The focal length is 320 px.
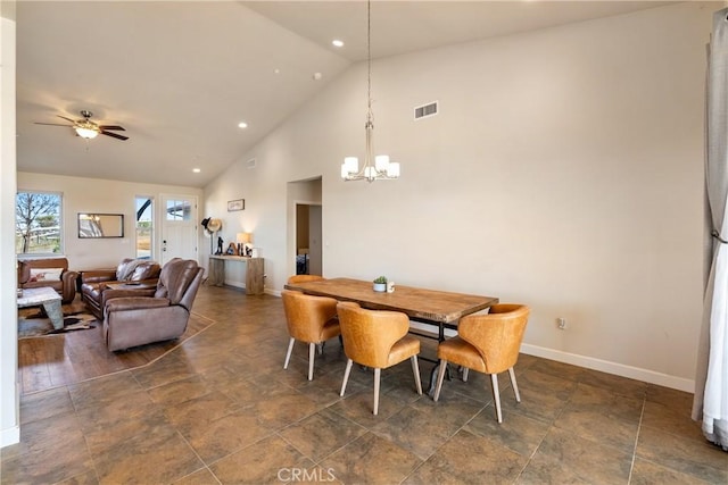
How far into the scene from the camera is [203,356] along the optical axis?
12.0ft

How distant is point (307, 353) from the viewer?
12.4ft

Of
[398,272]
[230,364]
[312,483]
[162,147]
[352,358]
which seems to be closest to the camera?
[312,483]

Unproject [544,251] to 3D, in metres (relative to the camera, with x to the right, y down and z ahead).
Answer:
(2.03, 0.10, 3.58)

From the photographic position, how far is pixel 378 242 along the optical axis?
5.11m

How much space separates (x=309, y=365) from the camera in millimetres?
3100

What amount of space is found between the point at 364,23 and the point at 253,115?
127 inches

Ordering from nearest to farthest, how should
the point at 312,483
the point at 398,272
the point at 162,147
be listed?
the point at 312,483 → the point at 398,272 → the point at 162,147

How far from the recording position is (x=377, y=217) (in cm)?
511

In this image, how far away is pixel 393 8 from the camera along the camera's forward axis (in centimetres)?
358

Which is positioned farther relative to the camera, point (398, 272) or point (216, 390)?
point (398, 272)

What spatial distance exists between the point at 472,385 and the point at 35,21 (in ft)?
20.1

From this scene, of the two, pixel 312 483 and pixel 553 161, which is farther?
pixel 553 161

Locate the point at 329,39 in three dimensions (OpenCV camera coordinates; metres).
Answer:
(-0.49, -2.88, 4.51)

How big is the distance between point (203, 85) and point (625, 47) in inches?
221

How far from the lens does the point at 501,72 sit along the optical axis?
150 inches

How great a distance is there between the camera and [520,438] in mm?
2197

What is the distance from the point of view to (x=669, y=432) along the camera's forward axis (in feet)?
7.48

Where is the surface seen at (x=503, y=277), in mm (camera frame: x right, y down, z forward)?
(1689, 427, 3861)

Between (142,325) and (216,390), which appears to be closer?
(216,390)

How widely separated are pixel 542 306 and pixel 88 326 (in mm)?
6260

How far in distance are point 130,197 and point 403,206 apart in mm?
7778

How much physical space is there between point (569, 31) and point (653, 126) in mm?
1321
